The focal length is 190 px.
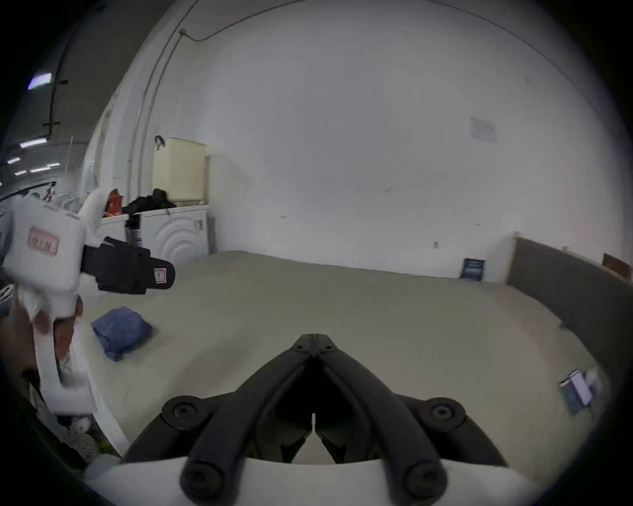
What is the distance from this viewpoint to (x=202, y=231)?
1.301 meters

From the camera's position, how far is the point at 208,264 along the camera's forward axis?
1047 mm

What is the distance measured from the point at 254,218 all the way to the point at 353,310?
93.6 centimetres

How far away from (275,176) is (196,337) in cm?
104.6

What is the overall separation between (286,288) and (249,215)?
0.702 m

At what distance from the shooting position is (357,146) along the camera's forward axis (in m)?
0.991

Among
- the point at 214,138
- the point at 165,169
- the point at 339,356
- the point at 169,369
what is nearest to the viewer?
the point at 339,356

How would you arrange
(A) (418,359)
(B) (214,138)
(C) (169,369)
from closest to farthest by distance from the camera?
(C) (169,369) → (A) (418,359) → (B) (214,138)

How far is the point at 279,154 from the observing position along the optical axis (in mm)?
1116

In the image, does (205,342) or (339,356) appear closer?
(339,356)

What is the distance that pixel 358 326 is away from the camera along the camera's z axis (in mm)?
563

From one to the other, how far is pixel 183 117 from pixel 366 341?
90.16 inches

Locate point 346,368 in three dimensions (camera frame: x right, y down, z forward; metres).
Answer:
(0.013, 0.051, 0.072)

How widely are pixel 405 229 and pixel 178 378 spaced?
3.939 ft

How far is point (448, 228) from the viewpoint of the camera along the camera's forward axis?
0.962 m

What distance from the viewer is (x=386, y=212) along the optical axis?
1040 millimetres

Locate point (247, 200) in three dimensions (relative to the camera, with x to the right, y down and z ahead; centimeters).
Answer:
(-48.8, -37.7, 123.7)

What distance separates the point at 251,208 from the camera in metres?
1.242

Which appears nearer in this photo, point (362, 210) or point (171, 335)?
point (171, 335)

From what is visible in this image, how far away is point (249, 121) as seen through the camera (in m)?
1.102

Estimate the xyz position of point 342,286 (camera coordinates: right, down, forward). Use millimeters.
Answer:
(121, 155, 866)

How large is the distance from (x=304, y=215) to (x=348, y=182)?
13.54 inches

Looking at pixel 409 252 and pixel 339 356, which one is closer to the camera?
pixel 339 356
